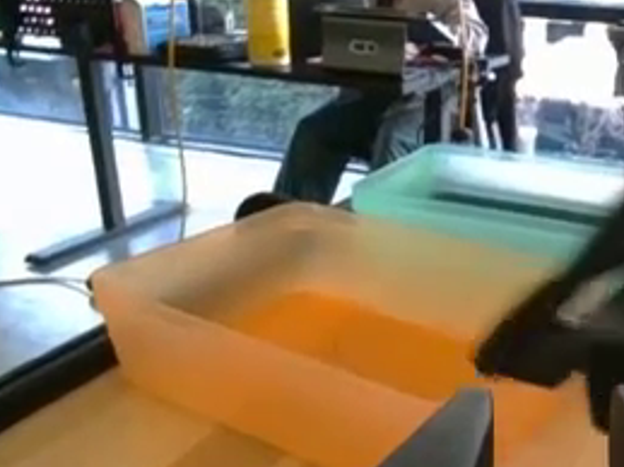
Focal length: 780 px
The surface at <502, 198> has a depth from the camera of seventy-six centimetres.
The difference in camera distance, the surface at <343, 280> minus the surface at <379, 412>, is twenty-four centimetres.
The 3D distance between the surface at <343, 280> and the surface at <85, 46> comes to two hundred fourteen centimetres.
From the lens, the surface at <499, 102> is about two hundred ninety-two centimetres away.
The estimated depth of the surface at <85, 46> from the camera is two hundred fifty-five centimetres.
